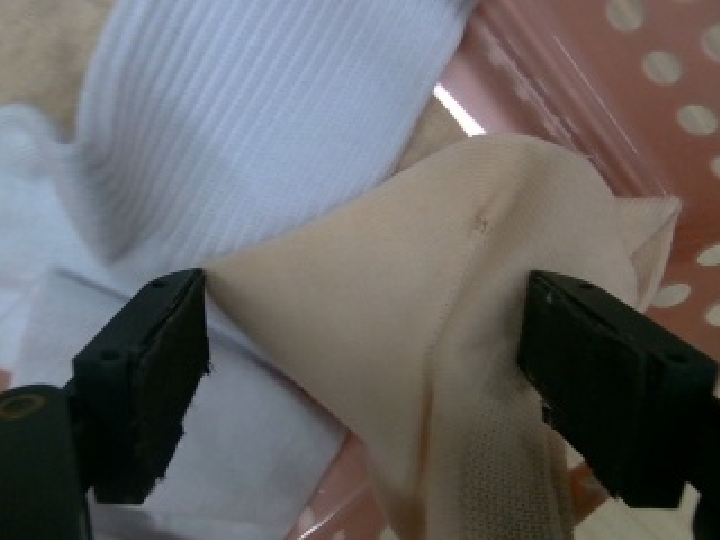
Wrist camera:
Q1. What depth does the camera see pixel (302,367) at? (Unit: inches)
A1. 3.9 inches

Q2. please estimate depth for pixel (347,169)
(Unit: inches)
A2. 4.5 inches

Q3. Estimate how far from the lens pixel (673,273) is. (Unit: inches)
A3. 4.4 inches

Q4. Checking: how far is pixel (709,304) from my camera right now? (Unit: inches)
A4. 4.5 inches

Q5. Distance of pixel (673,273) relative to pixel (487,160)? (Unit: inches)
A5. 2.0 inches

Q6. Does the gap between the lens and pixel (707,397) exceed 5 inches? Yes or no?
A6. no

